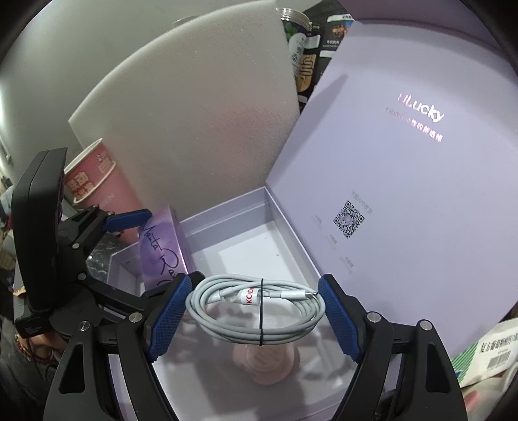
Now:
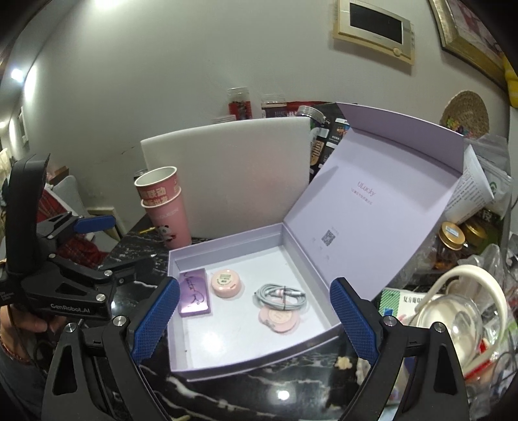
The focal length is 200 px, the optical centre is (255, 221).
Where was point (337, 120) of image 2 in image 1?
[330, 19]
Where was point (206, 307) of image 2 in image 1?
hidden
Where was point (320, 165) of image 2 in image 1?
[315, 86]
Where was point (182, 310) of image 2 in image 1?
hidden
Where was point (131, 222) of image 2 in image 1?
hidden
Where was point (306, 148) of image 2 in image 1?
[279, 50]
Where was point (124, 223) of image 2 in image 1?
hidden
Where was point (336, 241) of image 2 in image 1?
[367, 225]
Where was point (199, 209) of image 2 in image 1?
[147, 185]
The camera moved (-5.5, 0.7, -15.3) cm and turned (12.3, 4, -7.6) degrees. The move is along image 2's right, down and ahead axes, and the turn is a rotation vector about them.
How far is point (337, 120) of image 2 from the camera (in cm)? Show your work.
Match in image 1: (330, 19)
Lens distortion: too large to triangulate
Depth by eye ~ 33.8 cm
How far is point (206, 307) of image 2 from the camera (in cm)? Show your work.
Match in image 1: hidden, so can't triangulate
Depth by eye ~ 28.5 cm
